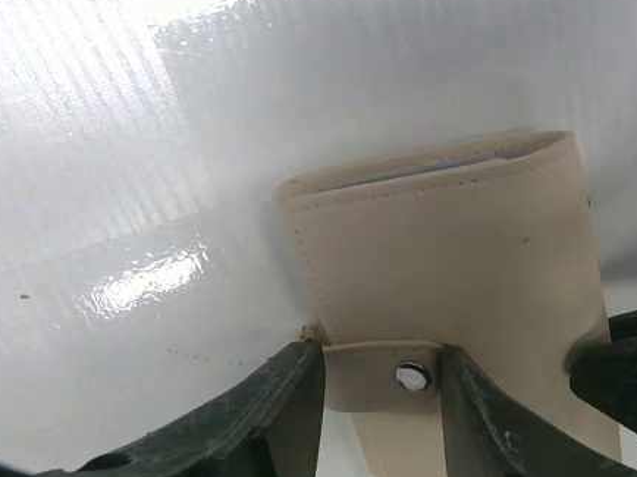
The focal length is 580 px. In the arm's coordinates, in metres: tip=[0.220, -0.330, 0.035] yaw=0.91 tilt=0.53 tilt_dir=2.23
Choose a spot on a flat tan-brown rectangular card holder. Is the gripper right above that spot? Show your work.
Flat tan-brown rectangular card holder: at (448, 254)
Spot straight below the gripper: (374, 351)
Error right in the image ≈ 0.016 m
Error up in the image ≈ 0.029 m
Image right, in the arm's axes = (cos(yaw), sin(yaw)) = (cos(0.91), sin(0.91)) = (0.614, 0.790)
Image up, in the arm's axes = (-sin(yaw), cos(yaw)) = (-0.790, 0.614)
Move = error right × image right + error up × image up = 0.016 × (0.614, 0.790) + 0.029 × (-0.790, 0.614) = (-0.013, 0.030) m
Goal = tip + move = (0.220, -0.330) + (-0.013, 0.030) = (0.207, -0.300) m
Length of the move = √((-0.013)² + 0.030²) = 0.033 m
Lined up (within 0.02 m)? 0.033 ≥ 0.02, so no
